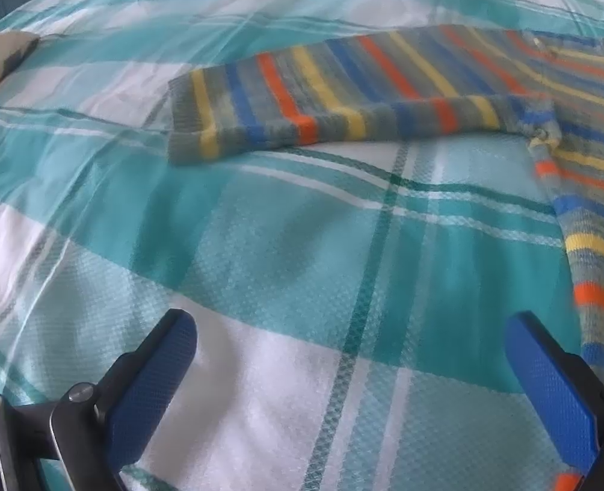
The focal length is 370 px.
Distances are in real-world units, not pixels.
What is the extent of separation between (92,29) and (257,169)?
1.296 ft

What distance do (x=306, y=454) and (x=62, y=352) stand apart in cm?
11.2

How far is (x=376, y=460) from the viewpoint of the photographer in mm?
107

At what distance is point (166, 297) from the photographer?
149 millimetres

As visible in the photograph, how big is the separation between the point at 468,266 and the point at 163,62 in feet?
0.90

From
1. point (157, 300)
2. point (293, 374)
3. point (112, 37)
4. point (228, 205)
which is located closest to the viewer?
point (293, 374)

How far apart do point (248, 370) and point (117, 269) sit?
0.261 feet

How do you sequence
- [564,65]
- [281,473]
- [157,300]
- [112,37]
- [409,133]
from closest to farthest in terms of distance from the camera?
[281,473], [157,300], [409,133], [564,65], [112,37]

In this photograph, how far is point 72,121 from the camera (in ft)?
0.77

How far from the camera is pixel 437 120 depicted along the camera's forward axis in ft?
0.64

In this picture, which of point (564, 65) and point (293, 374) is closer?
point (293, 374)

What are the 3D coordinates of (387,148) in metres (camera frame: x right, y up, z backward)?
(0.045, 0.052, -0.192)

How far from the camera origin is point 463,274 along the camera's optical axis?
0.14m

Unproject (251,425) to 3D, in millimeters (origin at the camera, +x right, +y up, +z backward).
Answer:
(-19, -62, -118)

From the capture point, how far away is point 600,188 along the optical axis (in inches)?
6.04

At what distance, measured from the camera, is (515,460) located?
98 millimetres

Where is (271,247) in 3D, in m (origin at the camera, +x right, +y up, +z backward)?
(-0.013, -0.001, -0.159)

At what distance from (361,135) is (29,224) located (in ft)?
0.67

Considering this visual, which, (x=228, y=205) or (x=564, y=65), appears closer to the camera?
(x=228, y=205)

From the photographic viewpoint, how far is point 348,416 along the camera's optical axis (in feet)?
0.39

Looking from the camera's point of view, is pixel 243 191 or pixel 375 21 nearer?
pixel 243 191

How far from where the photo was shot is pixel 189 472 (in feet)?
0.36

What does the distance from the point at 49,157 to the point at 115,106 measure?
6.3 centimetres
